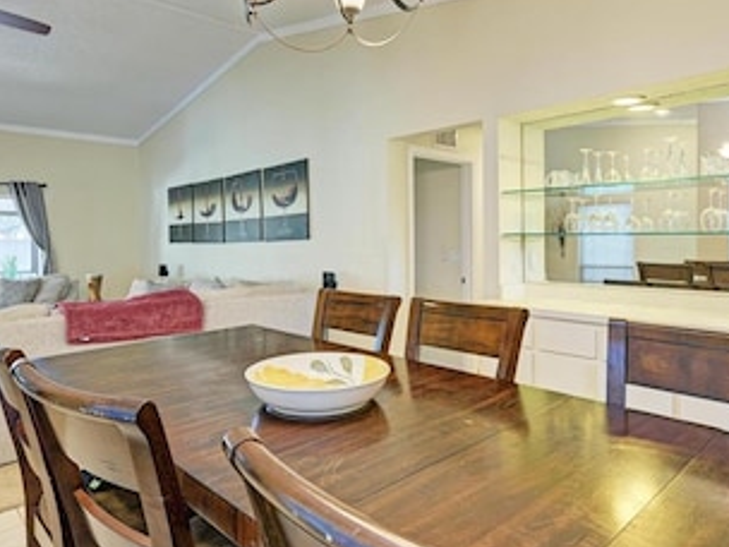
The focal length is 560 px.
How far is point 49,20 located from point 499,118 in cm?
353

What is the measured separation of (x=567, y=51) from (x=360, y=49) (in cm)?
169

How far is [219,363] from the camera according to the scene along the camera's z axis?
1.78 metres

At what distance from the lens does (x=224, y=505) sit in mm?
946

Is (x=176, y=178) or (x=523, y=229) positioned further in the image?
(x=176, y=178)

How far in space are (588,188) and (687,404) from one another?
48.9 inches

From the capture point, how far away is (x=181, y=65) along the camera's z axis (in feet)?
17.7

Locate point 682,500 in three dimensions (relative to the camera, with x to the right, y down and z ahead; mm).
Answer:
(502, 353, 920)

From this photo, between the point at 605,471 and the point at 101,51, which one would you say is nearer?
the point at 605,471

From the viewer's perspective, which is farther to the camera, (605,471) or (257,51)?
(257,51)

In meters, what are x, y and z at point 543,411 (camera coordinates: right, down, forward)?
(0.41, 0.31, 1.33)

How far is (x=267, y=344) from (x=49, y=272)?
5734 millimetres

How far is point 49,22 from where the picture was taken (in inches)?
167

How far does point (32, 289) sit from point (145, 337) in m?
2.29

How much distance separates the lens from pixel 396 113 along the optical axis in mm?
3882

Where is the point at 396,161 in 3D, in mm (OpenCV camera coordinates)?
(230, -818, 4006)

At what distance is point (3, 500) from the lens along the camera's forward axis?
2690mm

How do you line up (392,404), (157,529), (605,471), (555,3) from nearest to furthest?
1. (157,529)
2. (605,471)
3. (392,404)
4. (555,3)

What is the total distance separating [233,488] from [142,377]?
80 cm

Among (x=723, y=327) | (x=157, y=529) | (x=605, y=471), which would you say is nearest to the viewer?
(x=157, y=529)

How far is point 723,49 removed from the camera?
2447 millimetres

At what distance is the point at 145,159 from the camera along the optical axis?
734 centimetres

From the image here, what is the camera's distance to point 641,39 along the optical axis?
268cm
